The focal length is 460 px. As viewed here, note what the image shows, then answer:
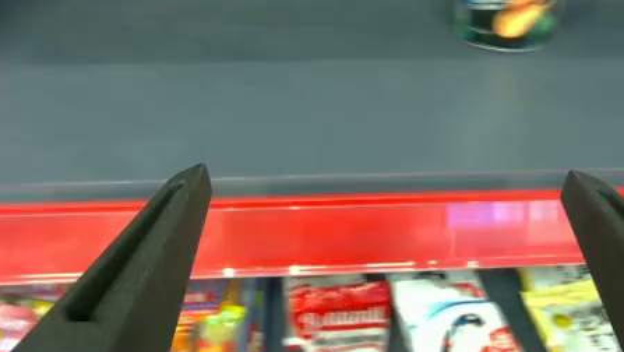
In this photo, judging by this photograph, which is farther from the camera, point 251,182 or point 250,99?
point 250,99

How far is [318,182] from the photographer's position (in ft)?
0.713

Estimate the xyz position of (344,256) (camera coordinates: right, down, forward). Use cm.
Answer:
(1.6, 4.0, 22.1)

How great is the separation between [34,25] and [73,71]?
9.3 centimetres

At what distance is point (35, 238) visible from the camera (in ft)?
0.742

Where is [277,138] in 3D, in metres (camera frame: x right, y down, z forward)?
(-0.018, -0.019, 0.248)

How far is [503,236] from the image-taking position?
21.5 cm

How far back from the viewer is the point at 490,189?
215 mm

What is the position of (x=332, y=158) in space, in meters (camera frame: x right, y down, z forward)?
(0.011, -0.008, 0.232)

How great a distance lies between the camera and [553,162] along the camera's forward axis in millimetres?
220

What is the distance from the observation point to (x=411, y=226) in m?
0.215

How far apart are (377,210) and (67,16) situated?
318 mm

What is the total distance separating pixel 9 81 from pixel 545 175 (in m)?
0.326

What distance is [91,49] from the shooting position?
0.344 m

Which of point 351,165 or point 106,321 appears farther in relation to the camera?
point 351,165

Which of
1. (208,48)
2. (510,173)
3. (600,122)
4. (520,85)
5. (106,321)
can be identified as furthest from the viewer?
(208,48)

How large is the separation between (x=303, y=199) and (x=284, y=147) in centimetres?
3.9

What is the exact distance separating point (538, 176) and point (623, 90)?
0.375 feet

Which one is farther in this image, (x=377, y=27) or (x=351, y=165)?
(x=377, y=27)

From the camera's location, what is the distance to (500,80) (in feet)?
0.933

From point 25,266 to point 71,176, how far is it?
0.049 meters

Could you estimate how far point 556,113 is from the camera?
0.830ft

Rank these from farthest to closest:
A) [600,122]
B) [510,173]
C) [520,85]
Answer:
[520,85] → [600,122] → [510,173]
